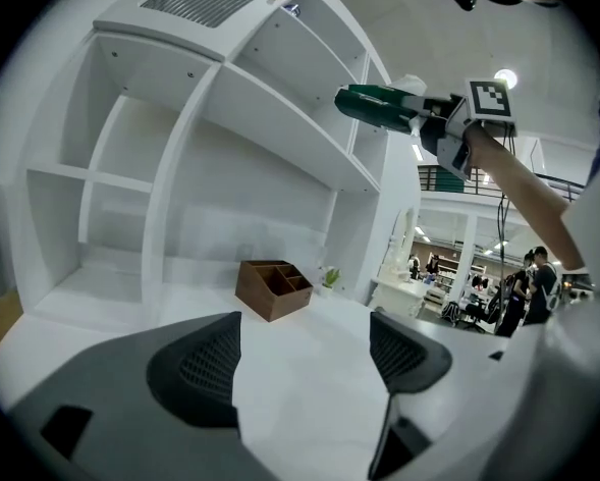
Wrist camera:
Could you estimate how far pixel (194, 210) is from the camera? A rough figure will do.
44 cm from the camera.

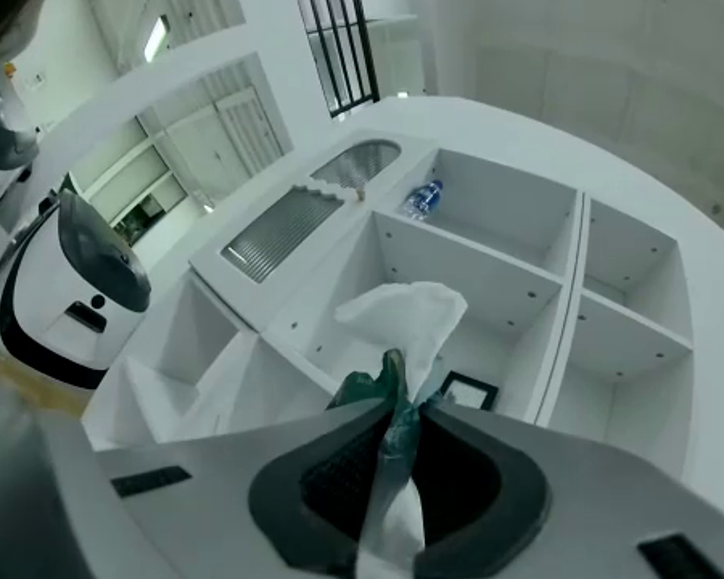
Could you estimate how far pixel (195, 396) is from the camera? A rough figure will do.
33 cm from the camera.

